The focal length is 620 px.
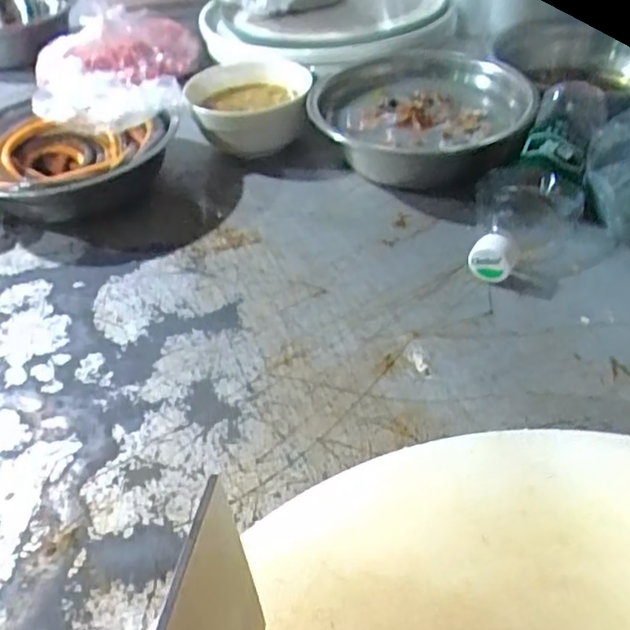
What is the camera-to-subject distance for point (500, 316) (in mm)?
444

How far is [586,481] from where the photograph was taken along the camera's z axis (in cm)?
29.8

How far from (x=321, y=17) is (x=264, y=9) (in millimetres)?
77

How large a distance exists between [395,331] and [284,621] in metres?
0.23

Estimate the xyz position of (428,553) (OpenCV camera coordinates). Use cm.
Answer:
(5.0, 10.6, 27.6)

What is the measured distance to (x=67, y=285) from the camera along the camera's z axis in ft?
1.64

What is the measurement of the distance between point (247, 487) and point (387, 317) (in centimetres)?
16.4

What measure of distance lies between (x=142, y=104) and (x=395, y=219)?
26.3 cm

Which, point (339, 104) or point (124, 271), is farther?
point (339, 104)

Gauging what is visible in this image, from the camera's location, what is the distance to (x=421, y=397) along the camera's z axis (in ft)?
1.30

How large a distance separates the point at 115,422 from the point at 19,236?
246 millimetres

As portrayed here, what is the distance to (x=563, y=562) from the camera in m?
0.27

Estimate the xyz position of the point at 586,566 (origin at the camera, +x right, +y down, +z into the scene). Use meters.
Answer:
(0.117, 0.108, 0.269)

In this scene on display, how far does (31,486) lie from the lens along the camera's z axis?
367 millimetres

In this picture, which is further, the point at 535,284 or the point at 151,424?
the point at 535,284

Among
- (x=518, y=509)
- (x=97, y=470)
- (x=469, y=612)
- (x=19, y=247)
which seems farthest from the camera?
(x=19, y=247)

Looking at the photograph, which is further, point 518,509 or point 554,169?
point 554,169

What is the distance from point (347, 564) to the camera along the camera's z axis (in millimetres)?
273

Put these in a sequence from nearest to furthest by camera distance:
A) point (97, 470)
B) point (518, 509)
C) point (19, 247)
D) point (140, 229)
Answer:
1. point (518, 509)
2. point (97, 470)
3. point (19, 247)
4. point (140, 229)

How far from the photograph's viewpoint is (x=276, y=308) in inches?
18.51

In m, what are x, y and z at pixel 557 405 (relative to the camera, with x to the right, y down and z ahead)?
(0.148, 0.055, 0.379)

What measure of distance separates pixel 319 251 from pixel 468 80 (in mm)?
241

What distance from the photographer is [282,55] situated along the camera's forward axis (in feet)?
2.19
